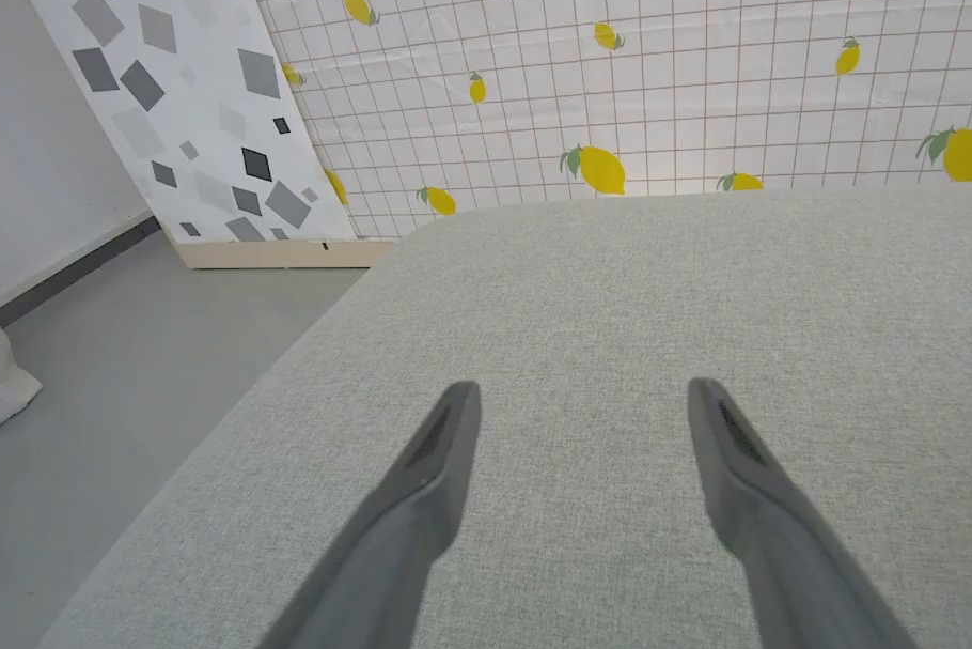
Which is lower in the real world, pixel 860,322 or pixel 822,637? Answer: It's pixel 860,322.
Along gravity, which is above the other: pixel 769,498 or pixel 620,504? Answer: It's pixel 769,498.
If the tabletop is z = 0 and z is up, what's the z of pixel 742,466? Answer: It's 113 millimeters up.
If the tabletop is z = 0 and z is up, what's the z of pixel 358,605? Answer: It's 124 millimeters up.
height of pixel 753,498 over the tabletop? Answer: It's 114 millimeters up.
